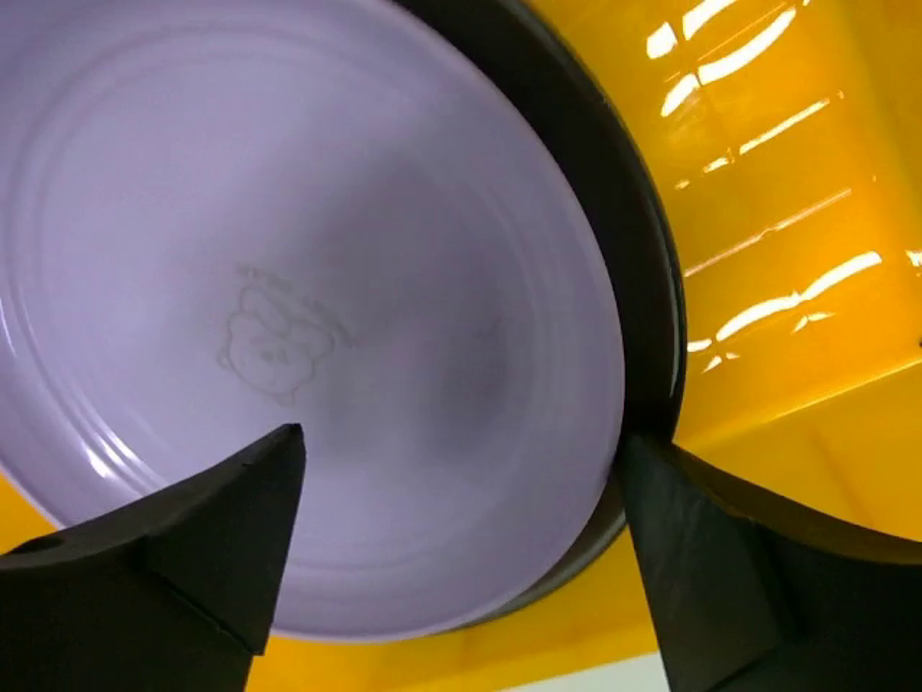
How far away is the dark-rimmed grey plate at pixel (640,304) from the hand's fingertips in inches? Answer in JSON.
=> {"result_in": 2.2}
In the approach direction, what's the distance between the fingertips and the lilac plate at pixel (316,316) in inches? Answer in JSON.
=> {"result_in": 1.1}
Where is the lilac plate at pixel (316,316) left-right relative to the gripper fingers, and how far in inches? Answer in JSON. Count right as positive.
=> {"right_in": -1.5}
